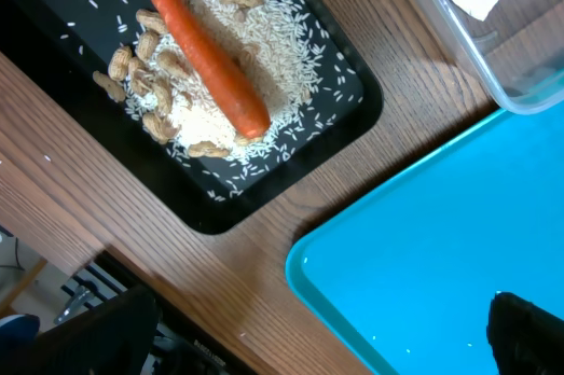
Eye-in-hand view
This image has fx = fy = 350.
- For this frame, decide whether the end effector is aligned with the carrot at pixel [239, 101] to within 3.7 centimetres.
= no
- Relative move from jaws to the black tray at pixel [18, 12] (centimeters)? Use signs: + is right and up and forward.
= -22, +7, +21
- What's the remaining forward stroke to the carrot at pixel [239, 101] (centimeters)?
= 17
